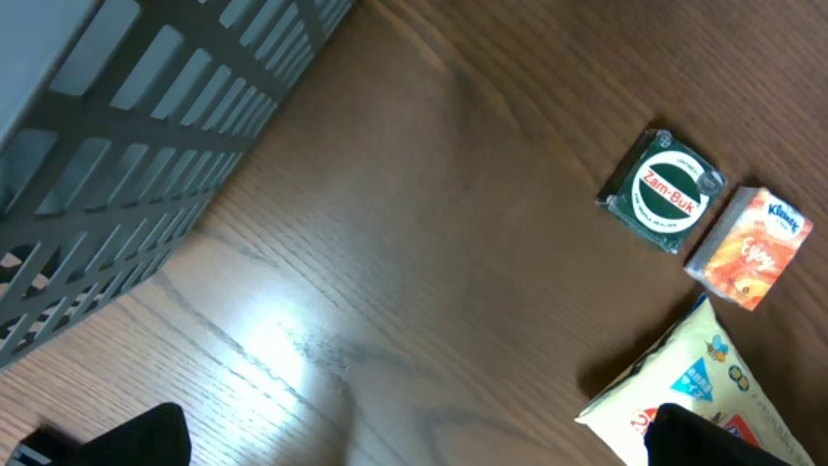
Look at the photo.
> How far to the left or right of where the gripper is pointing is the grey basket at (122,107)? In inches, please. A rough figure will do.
3 inches left
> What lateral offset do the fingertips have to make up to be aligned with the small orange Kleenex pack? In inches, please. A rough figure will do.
9 inches right
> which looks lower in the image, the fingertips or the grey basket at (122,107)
the fingertips
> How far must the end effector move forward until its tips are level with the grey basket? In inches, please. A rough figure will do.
3 inches
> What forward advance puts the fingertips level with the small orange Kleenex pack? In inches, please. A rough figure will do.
9 inches
